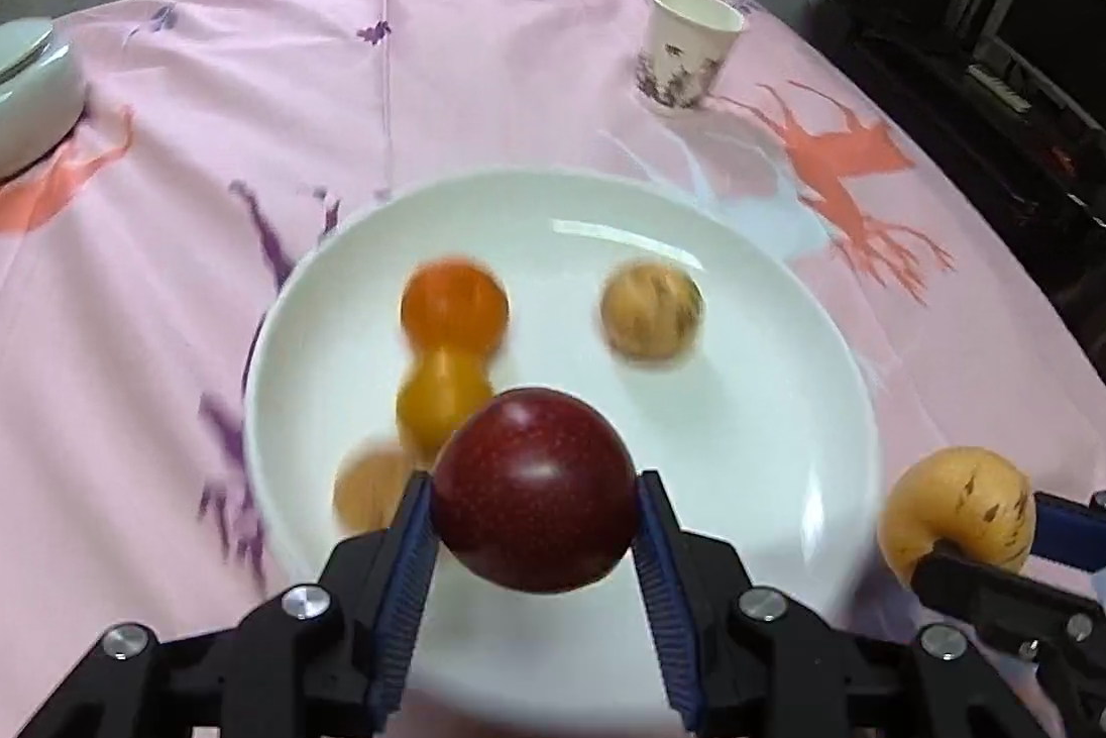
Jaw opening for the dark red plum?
about 3.7 cm
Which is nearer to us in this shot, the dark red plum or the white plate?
the dark red plum
